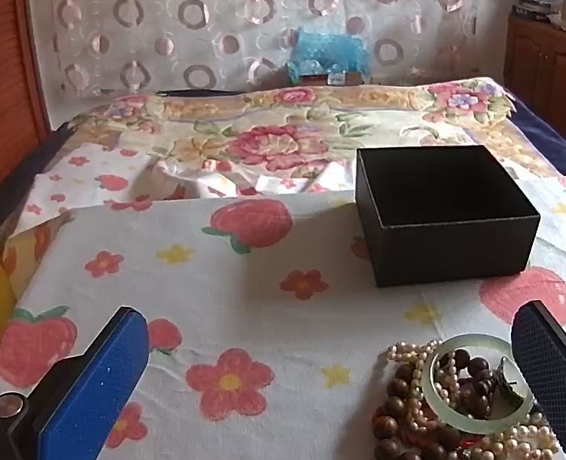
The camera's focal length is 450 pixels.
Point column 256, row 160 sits 44.4 inches from the camera.
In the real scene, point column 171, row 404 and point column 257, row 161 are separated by 35.7 inches, point to point.
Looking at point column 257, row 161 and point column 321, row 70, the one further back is point column 321, row 70.
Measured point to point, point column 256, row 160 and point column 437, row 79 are 54.5 inches apart.
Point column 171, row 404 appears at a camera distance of 10.4 inches.
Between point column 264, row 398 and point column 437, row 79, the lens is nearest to point column 264, row 398.
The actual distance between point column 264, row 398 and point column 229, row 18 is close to 79.6 inches.
